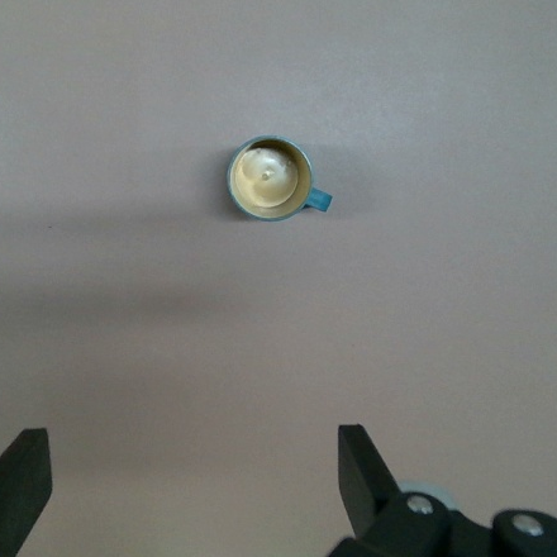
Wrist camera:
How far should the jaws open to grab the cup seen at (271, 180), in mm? 93
